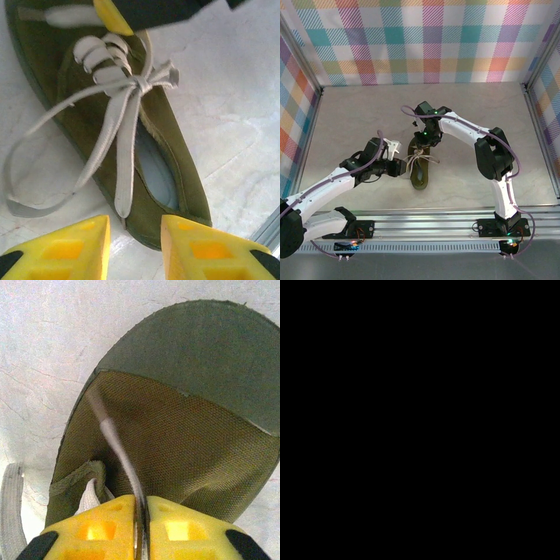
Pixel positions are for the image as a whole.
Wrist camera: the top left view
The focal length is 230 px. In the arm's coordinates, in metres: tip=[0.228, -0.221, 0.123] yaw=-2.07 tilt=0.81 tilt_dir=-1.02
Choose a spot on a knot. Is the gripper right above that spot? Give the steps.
Knot: at (140, 81)
Going straight down, the gripper lands at: (74, 211)
Offset right in the image ~ 0.013 m
Offset up in the image ~ 0.075 m
Image right, in the arm's axes = (cos(yaw), sin(yaw)) = (cos(-2.07), sin(-2.07)) = (-0.479, -0.878)
Image up, in the arm's axes = (-sin(yaw), cos(yaw)) = (0.878, -0.479)
Move = offset right * image right + offset up * image up = 0.013 * (-0.479, -0.878) + 0.075 * (0.878, -0.479) = (0.060, -0.047) m
Target = tip + move = (0.228, -0.221) + (0.060, -0.047) = (0.288, -0.268) m
Distance to move = sqrt(0.060**2 + (-0.047)**2) = 0.076 m
Lined up (within 0.02 m)? 0.076 >= 0.02, so no
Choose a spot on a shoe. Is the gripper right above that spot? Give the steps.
Shoe: at (185, 175)
Going straight down, the gripper lands at: (74, 211)
Offset right in the image ~ 0.072 m
Offset up in the image ~ 0.027 m
Image right, in the arm's axes = (cos(yaw), sin(yaw)) = (cos(-2.07), sin(-2.07)) = (-0.479, -0.878)
Image up, in the arm's axes = (-sin(yaw), cos(yaw)) = (0.878, -0.479)
Move = offset right * image right + offset up * image up = 0.072 * (-0.479, -0.878) + 0.027 * (0.878, -0.479) = (-0.011, -0.076) m
Target = tip + move = (0.228, -0.221) + (-0.011, -0.076) = (0.217, -0.297) m
Distance to move = sqrt((-0.011)**2 + (-0.076)**2) = 0.077 m
Lined up (within 0.02 m)? 0.077 >= 0.02, so no
